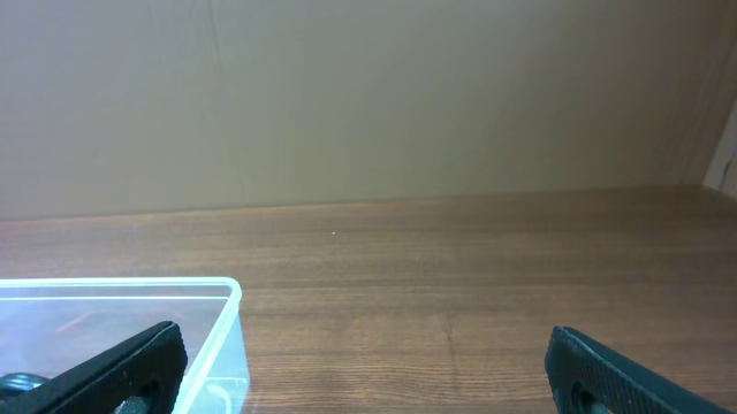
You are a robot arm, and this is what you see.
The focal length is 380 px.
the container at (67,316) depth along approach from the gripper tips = 17.1 centimeters.
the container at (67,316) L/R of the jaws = Left.
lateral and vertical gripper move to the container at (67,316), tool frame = 25.2 centimeters left; 14.3 centimeters down.
